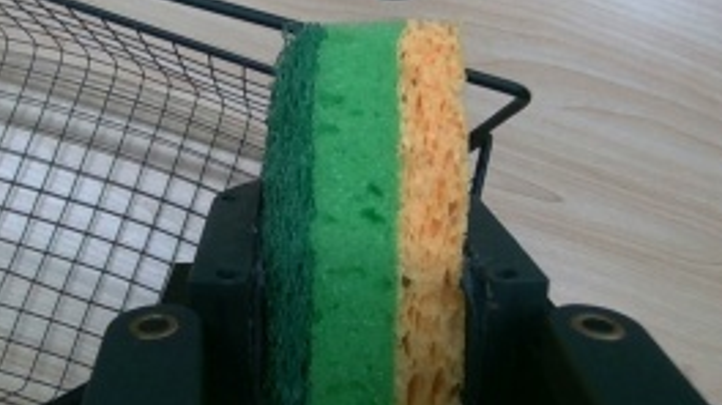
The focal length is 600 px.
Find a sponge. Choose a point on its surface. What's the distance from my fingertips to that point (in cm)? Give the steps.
Where the fingertips would meet: at (338, 225), depth ~ 11.2 cm
Sponge: at (362, 214), depth ~ 7.4 cm
Forward = object depth - fingertip depth = 7.4 - 11.2 = -3.8 cm
Right of the fingertips ~ 0.0 cm
Down from the fingertips ~ -0.4 cm
Straight-line distance = sqrt(forward**2 + right**2 + down**2) = sqrt((-3.8)**2 + 0.0**2 + (-0.4)**2) = 3.8 cm
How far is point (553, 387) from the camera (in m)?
0.068
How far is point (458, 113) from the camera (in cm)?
7.8
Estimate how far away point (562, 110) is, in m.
0.290
